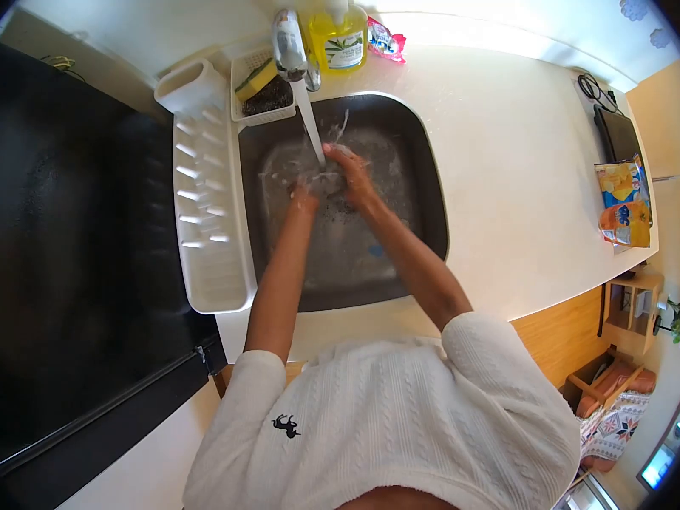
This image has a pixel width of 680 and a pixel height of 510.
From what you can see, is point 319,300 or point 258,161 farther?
point 319,300

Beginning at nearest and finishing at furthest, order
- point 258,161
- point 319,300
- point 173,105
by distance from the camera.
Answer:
point 173,105, point 258,161, point 319,300

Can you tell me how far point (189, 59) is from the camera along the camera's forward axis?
329mm

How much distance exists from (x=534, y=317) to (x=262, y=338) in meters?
1.34

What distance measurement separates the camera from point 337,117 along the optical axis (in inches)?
18.18

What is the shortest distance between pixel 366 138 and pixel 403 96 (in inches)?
8.13

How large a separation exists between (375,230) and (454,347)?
0.742 feet

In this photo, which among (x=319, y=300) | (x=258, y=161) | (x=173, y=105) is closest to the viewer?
(x=173, y=105)

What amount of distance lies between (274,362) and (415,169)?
0.49 metres

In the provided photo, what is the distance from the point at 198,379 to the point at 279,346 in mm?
239

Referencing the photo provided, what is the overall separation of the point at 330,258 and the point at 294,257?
0.25 metres

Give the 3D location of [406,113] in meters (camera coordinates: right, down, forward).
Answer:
(0.151, -0.310, 0.504)

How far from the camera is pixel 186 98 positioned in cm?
36.7

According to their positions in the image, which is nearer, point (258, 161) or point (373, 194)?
point (373, 194)

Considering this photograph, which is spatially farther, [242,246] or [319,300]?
[319,300]

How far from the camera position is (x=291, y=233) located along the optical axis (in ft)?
1.36

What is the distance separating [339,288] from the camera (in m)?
0.66

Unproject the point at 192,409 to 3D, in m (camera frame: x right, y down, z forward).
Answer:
(-0.246, 0.265, 0.334)

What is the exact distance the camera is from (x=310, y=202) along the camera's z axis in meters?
0.45

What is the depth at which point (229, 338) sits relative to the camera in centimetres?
45.8

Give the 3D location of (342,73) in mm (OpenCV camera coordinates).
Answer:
(8, -342, 407)

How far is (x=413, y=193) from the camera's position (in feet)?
1.92

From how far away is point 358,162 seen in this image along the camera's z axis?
43.1 centimetres
